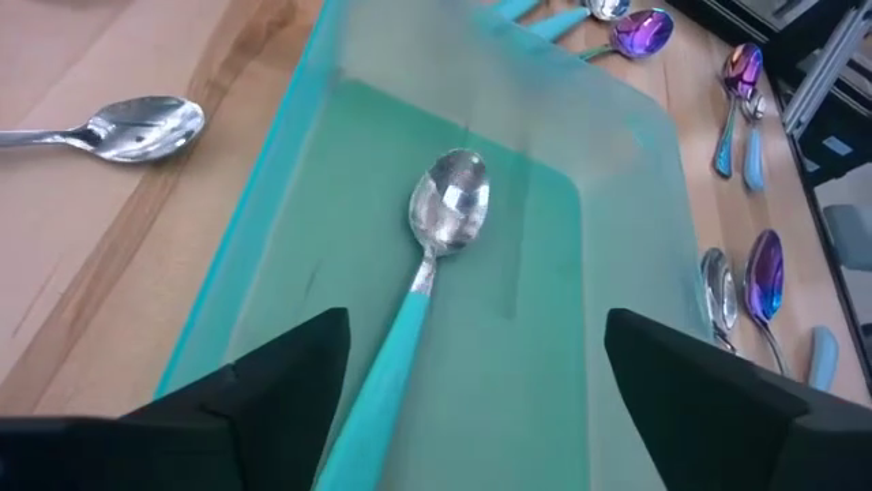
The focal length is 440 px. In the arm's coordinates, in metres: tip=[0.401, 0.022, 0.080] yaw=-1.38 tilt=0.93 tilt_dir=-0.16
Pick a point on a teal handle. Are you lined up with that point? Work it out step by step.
Teal handle: at (390, 371)
Spot straight below the gripper: (385, 385)
Gap right in the picture ≈ 0.001 m
Gap up in the picture ≈ 0.006 m
Picture right, in the arm's axes = (cos(yaw), sin(yaw)) = (cos(-1.38), sin(-1.38)) = (0.190, -0.982)
Picture up, in the arm's axes = (-sin(yaw), cos(yaw)) = (0.982, 0.190)
Move = gap right * picture right + gap up * picture up = 0.001 * (0.190, -0.982) + 0.006 * (0.982, 0.190) = (0.006, 0.000) m
New position = tip + move = (0.401, 0.022) + (0.006, 0.000) = (0.407, 0.022) m
Distance to move = sqrt(0.006^2 + 0.000^2) = 0.006 m
Lined up (within 0.02 m)? 0.006 < 0.02, so yes
